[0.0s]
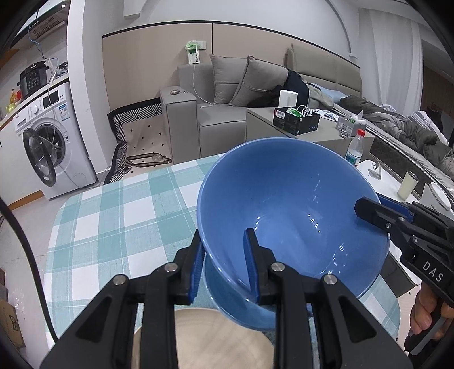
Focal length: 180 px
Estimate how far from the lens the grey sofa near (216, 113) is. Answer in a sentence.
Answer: I'd say 117.4 cm.
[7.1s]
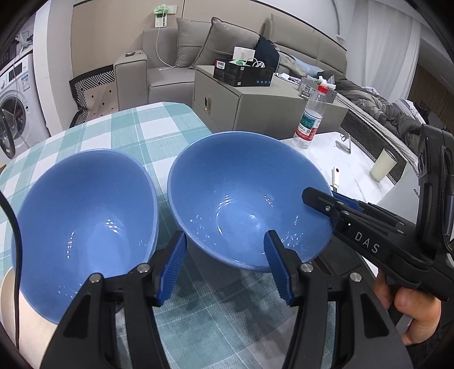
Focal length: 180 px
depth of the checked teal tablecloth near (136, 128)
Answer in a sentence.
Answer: I'd estimate 33.9 cm.
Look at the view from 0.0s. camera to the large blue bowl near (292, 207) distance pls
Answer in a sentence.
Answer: The large blue bowl near (292, 207) sits about 19.2 cm away.
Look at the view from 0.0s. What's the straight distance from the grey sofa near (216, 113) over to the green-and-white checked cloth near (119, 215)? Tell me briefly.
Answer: Around 103.5 cm.
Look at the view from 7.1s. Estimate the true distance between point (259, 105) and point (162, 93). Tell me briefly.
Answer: Estimated: 65.4 cm.
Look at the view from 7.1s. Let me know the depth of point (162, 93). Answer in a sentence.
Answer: It's 84.8 cm away.
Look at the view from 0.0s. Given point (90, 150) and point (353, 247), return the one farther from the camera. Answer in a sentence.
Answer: Point (90, 150) lies farther out.
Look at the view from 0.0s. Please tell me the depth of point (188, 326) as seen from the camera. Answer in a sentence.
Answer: Point (188, 326) sits about 18.7 cm away.
